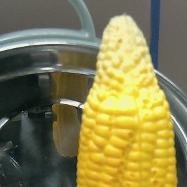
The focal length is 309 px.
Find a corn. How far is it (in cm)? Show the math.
Location: (126, 171)
Edge pixels: (78, 153), (176, 153)
Apparent size = 176 - 78 = 98 px
True size: about 4.1 cm
Distance = focal length * true size / apparent size = 309 * 4.1 / 98 = 12.9 cm
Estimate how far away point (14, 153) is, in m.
0.288
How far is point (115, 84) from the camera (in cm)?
12.3
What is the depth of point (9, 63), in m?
0.178
